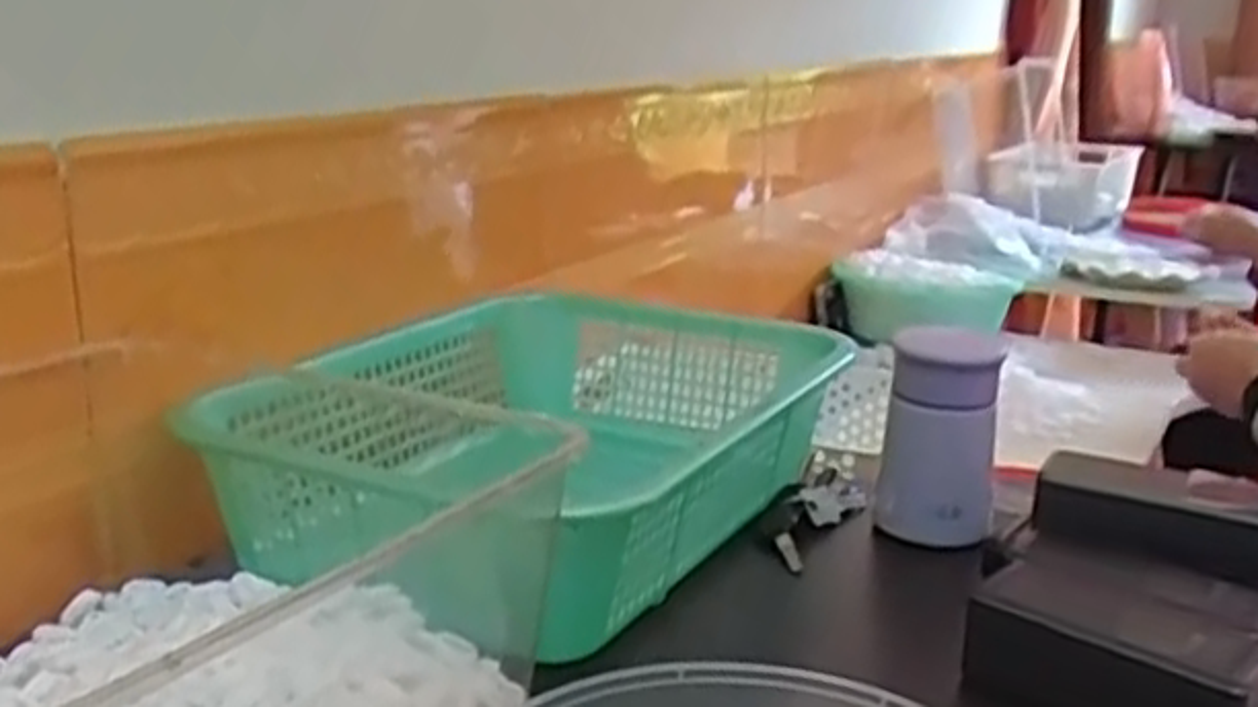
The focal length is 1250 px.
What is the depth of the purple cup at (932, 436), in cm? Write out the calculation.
Edges: (954, 328), (929, 547)
Real size ≈ 13.8 cm
Size in pixels = sqrt((954 - 929)^2 + (547 - 328)^2) = 220 px
Depth = focal length * real size / size in pixels = 1250 * 13.8 / 220 = 78.4 cm
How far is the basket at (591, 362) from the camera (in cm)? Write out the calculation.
Edges: (211, 480), (856, 350)
Real size ≈ 40.4 cm
Size in pixels = sqrt((856 - 211)^2 + (480 - 350)^2) = 658 px
Depth = focal length * real size / size in pixels = 1250 * 40.4 / 658 = 76.7 cm
